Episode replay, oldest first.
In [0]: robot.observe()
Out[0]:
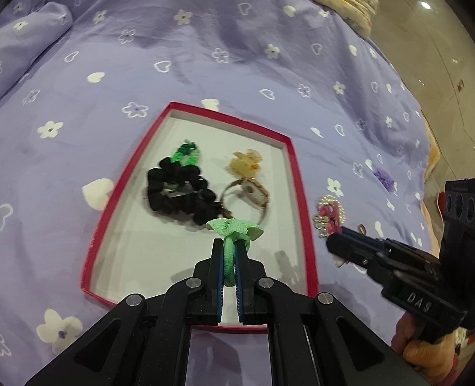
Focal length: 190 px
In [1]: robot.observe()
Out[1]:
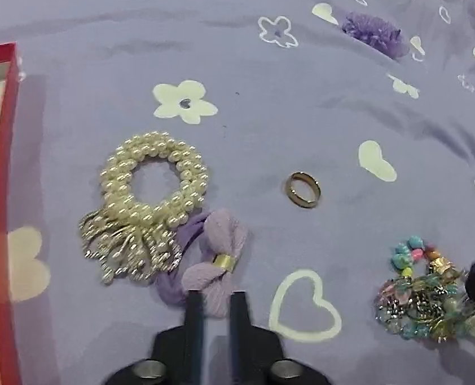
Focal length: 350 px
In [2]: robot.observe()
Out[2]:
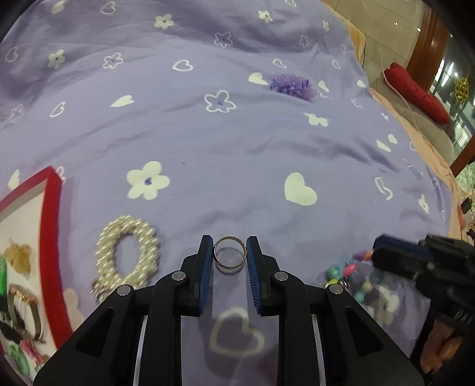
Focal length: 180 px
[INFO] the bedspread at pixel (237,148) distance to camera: 19 centimeters
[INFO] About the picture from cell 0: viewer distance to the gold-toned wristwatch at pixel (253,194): 24 centimeters
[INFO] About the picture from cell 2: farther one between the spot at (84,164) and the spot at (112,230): the spot at (84,164)
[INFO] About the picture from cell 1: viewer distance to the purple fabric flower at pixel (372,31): 36 centimeters
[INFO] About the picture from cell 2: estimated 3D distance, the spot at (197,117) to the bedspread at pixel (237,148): 7 centimeters
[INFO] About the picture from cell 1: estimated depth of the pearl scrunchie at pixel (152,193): 18 centimeters
